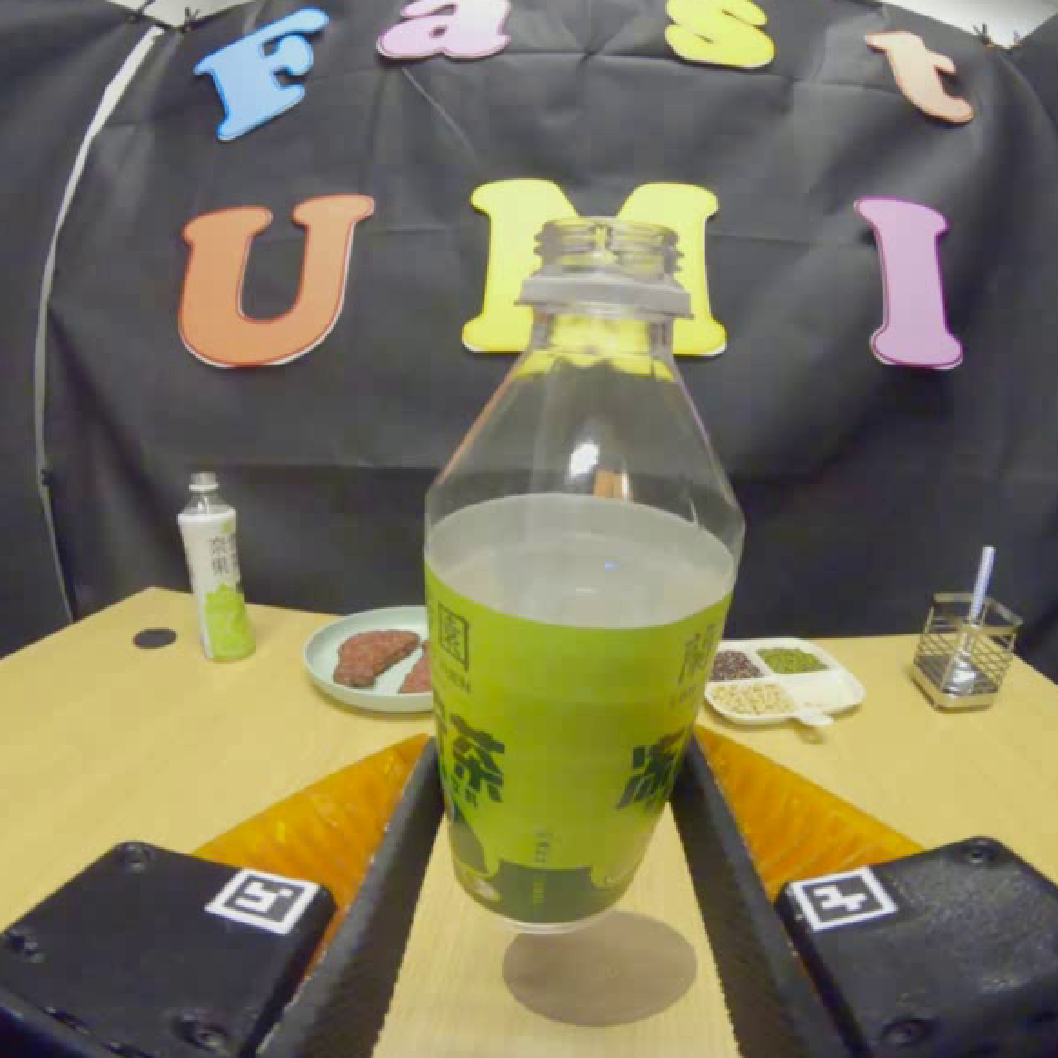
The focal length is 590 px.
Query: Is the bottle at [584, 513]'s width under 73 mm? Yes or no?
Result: yes
